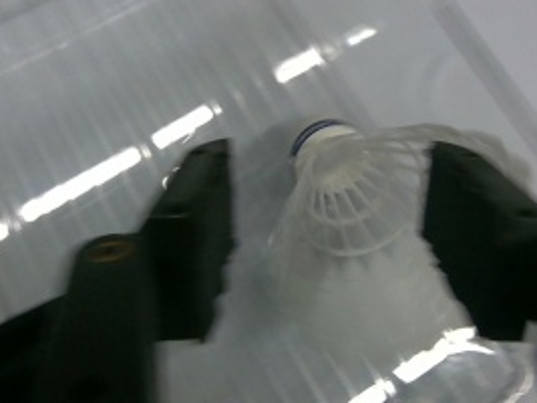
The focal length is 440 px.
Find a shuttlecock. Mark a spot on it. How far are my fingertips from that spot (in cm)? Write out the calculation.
Where the fingertips would meet: pixel (327, 190), depth ≈ 11.4 cm
Shuttlecock: pixel (363, 291), depth ≈ 16.0 cm
Forward = object depth - fingertip depth = 16.0 - 11.4 = 4.6 cm
Right of the fingertips ≈ 1.7 cm
Down from the fingertips ≈ 4.0 cm
Total distance = √(forward² + right² + down²) = √(4.6² + 1.7² + 4.0²) = 6.3 cm
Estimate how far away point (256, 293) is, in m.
0.157
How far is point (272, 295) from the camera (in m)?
0.158
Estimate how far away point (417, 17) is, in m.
0.187
